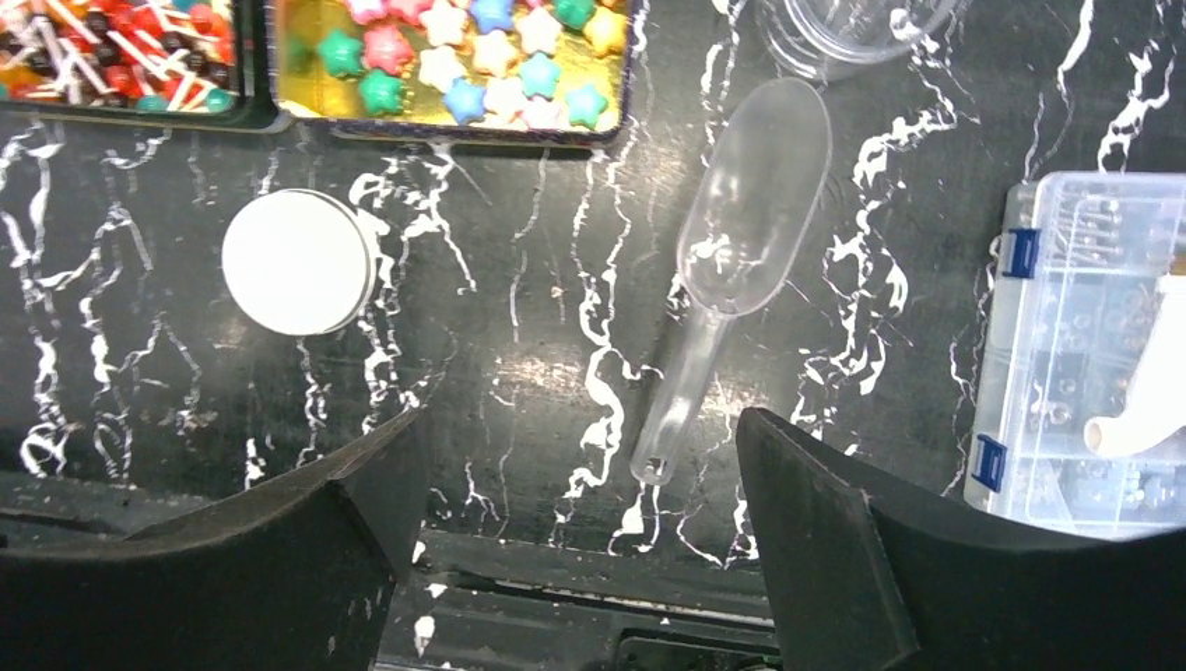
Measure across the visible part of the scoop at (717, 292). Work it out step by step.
Real span ≈ 25.0 cm
Endpoints: (640, 481), (804, 83)
Span in pixels = √((804 − 640)² + (481 − 83)²) = 430 px
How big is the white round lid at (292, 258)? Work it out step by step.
Real span ≈ 8.2 cm
Endpoints: (262, 197), (329, 330)
Span in pixels = √((329 − 262)² + (330 − 197)²) = 149 px
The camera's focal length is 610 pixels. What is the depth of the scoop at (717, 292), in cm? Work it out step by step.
Depth = focal length × real span / span in pixels = 610 × 25.0 / 430 = 35.5 cm
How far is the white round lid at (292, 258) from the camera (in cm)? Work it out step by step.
Depth = focal length × real span / span in pixels = 610 × 8.2 / 149 = 33.6 cm
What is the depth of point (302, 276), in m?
0.346
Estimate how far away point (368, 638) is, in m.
0.106
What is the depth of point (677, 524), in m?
0.385
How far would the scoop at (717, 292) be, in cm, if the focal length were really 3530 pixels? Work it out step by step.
Depth = focal length × real span / span in pixels = 3530 × 25.0 / 430 = 205.2 cm
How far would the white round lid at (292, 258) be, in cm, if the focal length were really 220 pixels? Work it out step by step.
Depth = focal length × real span / span in pixels = 220 × 8.2 / 149 = 12.1 cm
